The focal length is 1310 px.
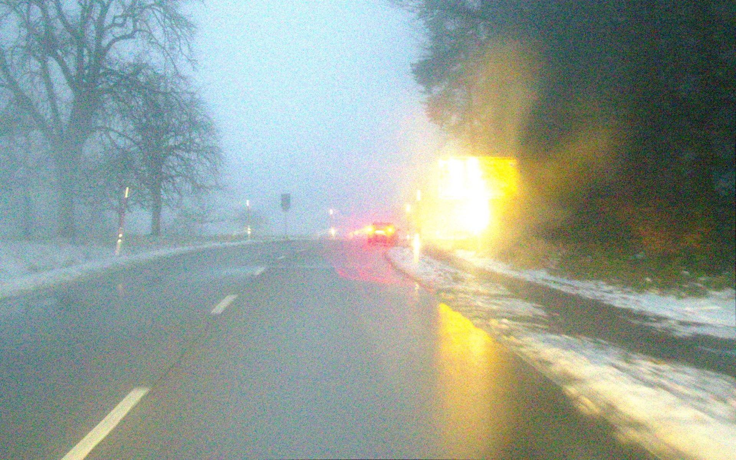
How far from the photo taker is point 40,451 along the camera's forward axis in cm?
828

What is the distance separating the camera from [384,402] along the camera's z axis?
10.5m

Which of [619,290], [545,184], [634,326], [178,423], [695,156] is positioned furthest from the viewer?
[545,184]

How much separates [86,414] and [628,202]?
20643mm

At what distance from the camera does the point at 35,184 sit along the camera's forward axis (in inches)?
1859

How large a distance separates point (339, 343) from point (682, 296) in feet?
35.7

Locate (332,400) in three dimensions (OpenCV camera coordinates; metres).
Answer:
(-0.26, 1.38, 10.38)

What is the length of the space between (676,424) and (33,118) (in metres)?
40.4

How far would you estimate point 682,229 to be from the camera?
1130 inches

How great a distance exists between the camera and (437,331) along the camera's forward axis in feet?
180

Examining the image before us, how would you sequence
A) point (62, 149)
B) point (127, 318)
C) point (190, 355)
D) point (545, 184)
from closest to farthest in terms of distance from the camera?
point (190, 355), point (127, 318), point (62, 149), point (545, 184)

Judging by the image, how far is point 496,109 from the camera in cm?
5450

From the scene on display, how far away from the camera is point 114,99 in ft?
168

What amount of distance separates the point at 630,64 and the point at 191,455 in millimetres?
20659

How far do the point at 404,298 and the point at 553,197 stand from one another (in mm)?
7490

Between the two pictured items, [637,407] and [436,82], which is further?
[436,82]

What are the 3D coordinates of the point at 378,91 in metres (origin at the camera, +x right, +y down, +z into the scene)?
(0.55, -5.56, 54.72)

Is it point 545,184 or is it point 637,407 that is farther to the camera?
point 545,184

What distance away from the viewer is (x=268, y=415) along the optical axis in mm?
9618

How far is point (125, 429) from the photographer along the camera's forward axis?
916 centimetres

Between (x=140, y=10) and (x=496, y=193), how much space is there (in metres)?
17.0

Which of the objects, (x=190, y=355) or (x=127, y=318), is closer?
(x=190, y=355)

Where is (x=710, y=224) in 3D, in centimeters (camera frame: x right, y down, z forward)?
(742, -1, 2824)
